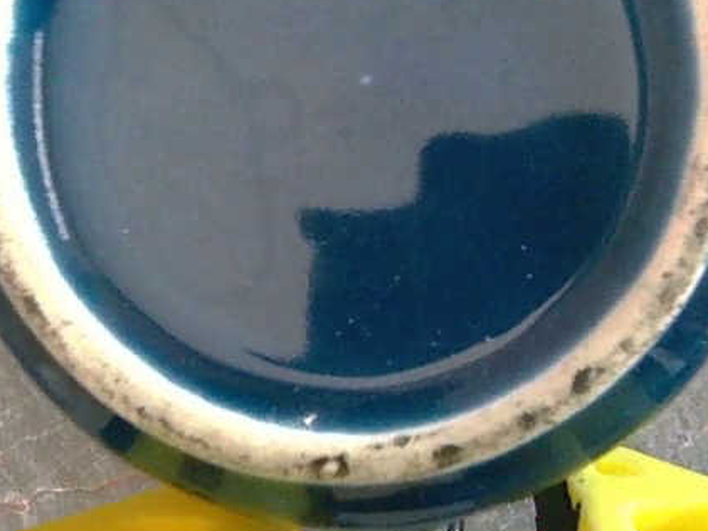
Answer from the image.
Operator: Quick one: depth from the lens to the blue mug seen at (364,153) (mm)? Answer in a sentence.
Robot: Seen from the camera, the blue mug seen at (364,153) lies at a depth of 60 mm.
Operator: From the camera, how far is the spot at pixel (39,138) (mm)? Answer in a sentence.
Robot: The camera is separated from the spot at pixel (39,138) by 63 mm.
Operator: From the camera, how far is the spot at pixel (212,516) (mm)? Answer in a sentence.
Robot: In camera coordinates, the spot at pixel (212,516) has a depth of 73 mm.
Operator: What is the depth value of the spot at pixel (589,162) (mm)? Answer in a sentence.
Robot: Seen from the camera, the spot at pixel (589,162) lies at a depth of 56 mm.
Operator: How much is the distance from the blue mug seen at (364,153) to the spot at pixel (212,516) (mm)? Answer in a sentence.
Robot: The blue mug seen at (364,153) and the spot at pixel (212,516) are 42 mm apart.
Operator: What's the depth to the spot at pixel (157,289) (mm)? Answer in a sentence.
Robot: From where the picture was taken, the spot at pixel (157,289) is about 64 mm away.
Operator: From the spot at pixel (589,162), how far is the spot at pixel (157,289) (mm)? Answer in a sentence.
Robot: The 3D distance between the spot at pixel (589,162) and the spot at pixel (157,289) comes to 41 mm.
